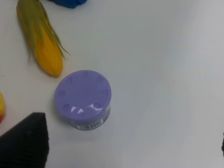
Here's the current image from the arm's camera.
For my lab report, what is the width of the container located at 83,99, in inches?
Answer:
3.0 inches
What's the distance from my viewpoint to the container located at 83,99, in inches?
Answer:
14.1 inches
